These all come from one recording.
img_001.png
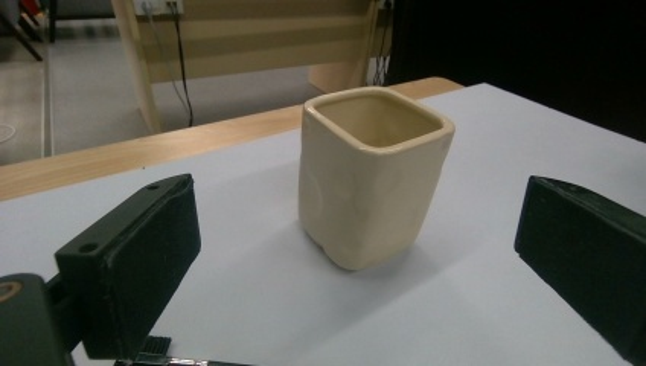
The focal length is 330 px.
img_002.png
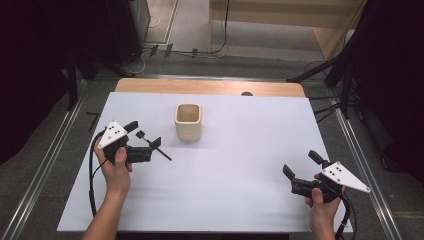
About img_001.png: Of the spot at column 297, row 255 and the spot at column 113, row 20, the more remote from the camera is the spot at column 113, row 20.
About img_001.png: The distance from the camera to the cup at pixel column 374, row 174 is 186 mm.
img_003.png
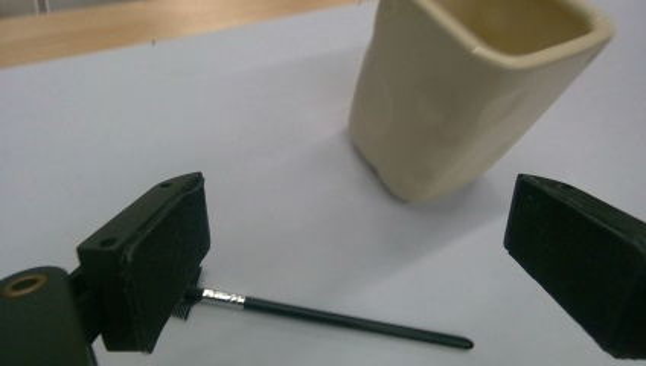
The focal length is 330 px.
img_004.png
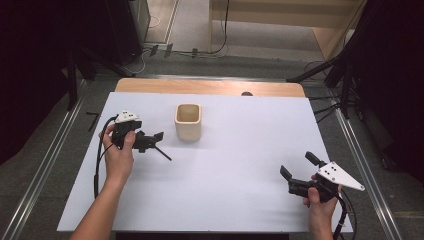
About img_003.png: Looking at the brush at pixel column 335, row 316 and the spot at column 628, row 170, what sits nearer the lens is the brush at pixel column 335, row 316.
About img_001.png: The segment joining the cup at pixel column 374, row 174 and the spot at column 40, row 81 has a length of 2861 mm.
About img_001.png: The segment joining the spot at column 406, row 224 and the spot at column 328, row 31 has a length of 1746 mm.
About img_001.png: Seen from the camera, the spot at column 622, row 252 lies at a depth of 65 mm.
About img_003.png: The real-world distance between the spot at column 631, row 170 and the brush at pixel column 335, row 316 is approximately 261 mm.
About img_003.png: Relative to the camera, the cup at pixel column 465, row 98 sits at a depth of 132 mm.
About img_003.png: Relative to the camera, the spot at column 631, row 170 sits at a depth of 254 mm.
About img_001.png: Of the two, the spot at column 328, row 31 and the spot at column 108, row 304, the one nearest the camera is the spot at column 108, row 304.
